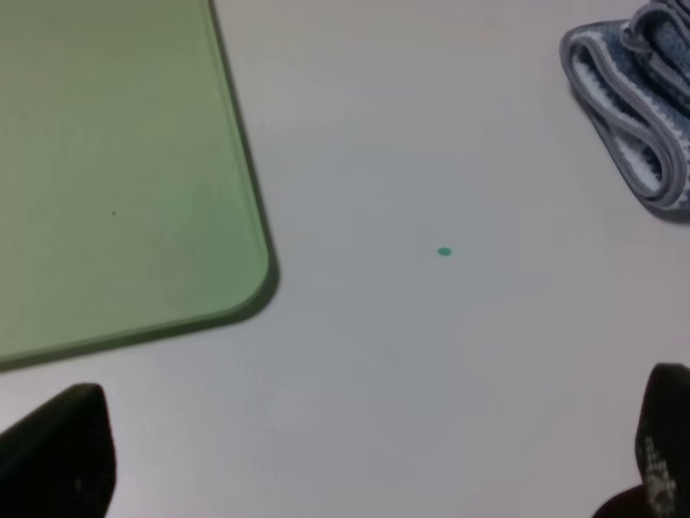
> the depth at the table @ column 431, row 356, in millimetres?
369 mm.
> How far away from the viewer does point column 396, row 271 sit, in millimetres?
I'd say 395 mm.
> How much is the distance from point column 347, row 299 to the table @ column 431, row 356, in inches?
2 in or so.
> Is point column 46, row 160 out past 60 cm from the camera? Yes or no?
no
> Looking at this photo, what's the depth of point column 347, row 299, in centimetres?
38 cm from the camera.
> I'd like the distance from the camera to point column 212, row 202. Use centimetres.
About 41 cm from the camera.
